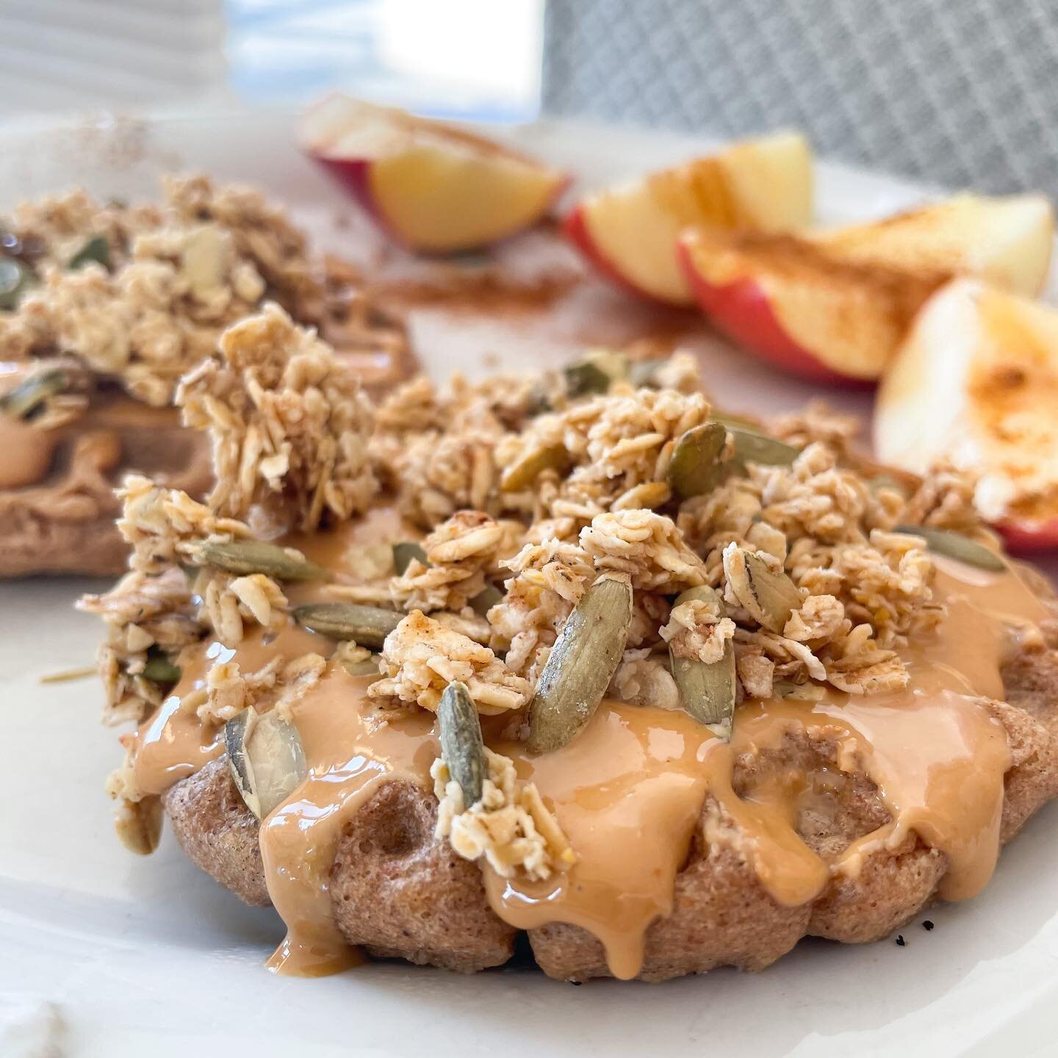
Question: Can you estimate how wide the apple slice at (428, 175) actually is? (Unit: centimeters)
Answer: 2.7

